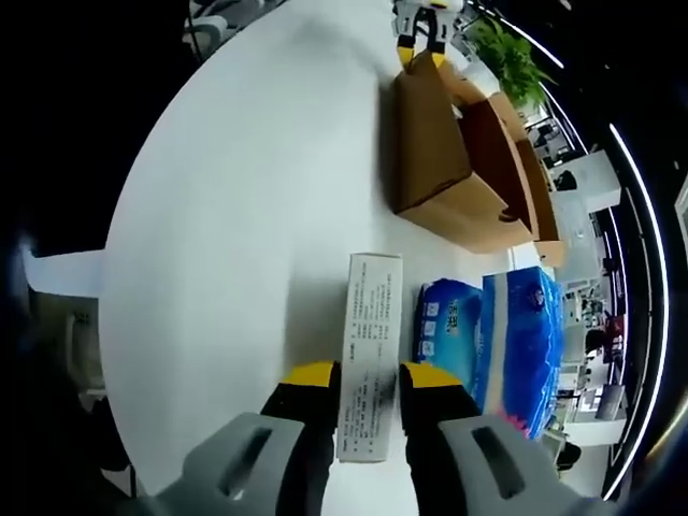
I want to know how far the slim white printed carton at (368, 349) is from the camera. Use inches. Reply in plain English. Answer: Depth: 3.7 inches.
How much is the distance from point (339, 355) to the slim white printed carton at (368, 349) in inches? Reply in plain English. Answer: Roughly 3.0 inches.
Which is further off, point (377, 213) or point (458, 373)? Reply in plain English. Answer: My answer is point (377, 213).
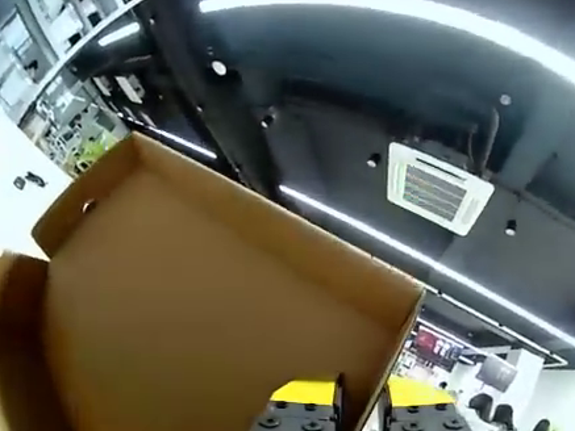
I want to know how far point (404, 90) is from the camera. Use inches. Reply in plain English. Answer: Depth: 73.3 inches.
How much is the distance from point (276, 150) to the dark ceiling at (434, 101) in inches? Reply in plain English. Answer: Roughly 92.5 inches.
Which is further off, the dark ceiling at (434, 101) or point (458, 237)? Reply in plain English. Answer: My answer is point (458, 237).
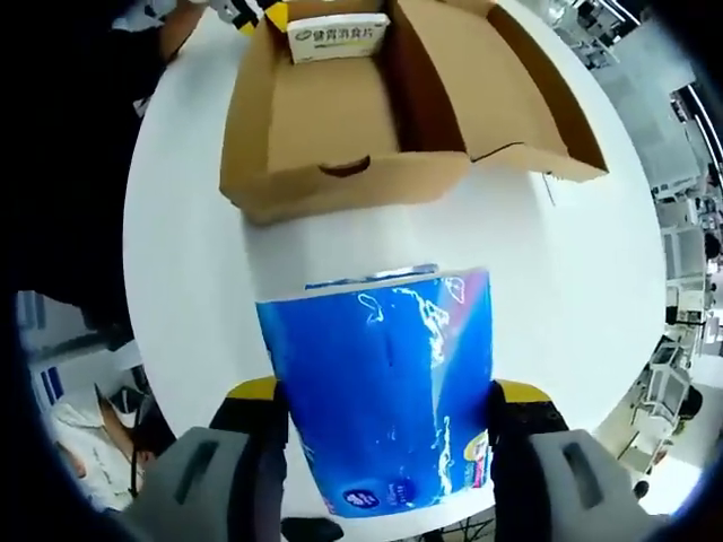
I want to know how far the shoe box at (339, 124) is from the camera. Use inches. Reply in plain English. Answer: Depth: 8.3 inches.
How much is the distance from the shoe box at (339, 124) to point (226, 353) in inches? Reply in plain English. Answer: Roughly 10.4 inches.
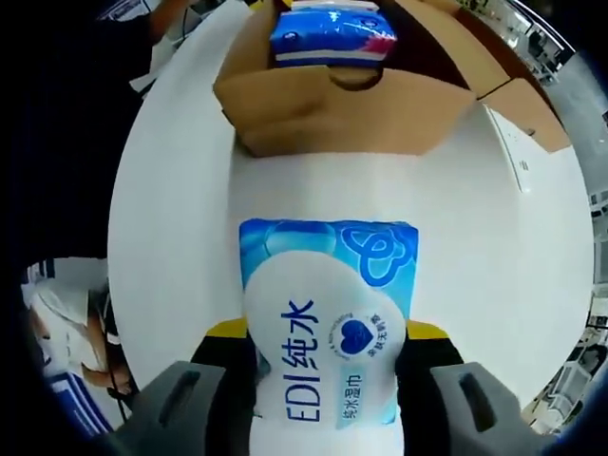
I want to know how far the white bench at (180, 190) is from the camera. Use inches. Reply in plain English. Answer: Depth: 6.7 inches.
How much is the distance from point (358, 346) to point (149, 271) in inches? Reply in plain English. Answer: Roughly 8.7 inches.
